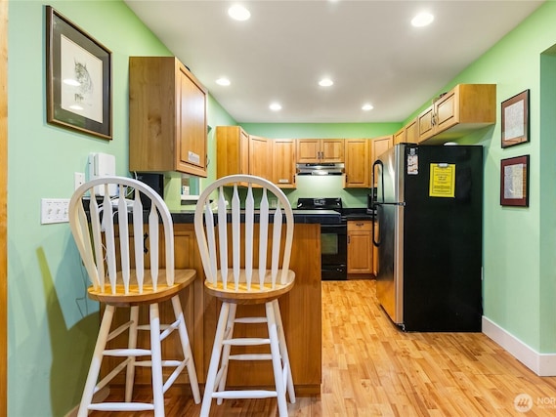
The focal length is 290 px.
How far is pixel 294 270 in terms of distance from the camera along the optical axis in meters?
1.59

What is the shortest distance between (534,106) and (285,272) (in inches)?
78.6

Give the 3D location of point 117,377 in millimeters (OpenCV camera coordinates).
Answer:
(-894, 947, 1689)

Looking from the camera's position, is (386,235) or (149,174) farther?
(386,235)

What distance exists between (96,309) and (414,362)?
6.66 ft

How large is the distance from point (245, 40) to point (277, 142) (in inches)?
89.7

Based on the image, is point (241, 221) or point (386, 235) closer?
point (241, 221)

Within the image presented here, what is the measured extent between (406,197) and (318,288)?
4.56ft

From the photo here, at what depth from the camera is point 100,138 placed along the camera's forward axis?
173 centimetres

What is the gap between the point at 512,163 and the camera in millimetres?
2070

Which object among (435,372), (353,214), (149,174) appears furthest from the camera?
(353,214)

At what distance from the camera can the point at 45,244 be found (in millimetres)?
1367

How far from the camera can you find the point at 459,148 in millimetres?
2454

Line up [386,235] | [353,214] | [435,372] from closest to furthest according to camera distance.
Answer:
1. [435,372]
2. [386,235]
3. [353,214]

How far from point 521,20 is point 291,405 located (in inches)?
113

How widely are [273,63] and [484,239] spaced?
8.04ft

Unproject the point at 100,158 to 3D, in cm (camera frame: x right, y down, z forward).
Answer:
(-98, -28, 167)

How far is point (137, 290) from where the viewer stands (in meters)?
1.26

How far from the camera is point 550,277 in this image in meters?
1.81

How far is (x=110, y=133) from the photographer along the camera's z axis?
1796mm

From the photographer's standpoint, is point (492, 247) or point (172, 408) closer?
point (172, 408)

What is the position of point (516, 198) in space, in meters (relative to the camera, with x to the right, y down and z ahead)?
(1.72, -0.07, 2.03)

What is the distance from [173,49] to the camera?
8.24 feet
